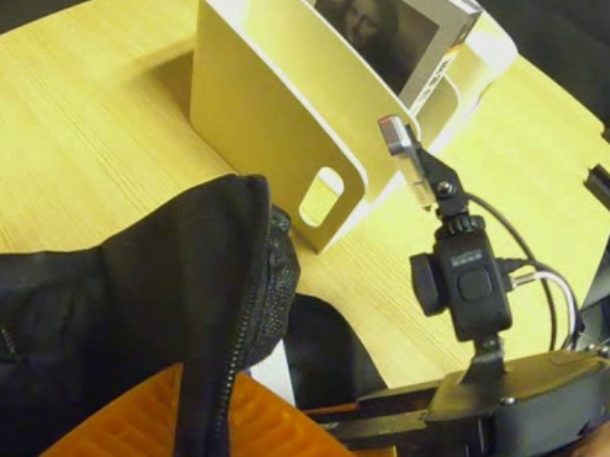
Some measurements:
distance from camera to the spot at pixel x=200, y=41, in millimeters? 380
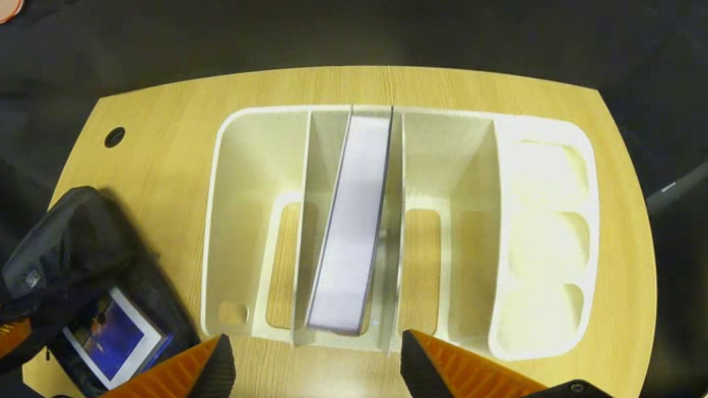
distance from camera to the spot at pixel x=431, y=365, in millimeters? 110
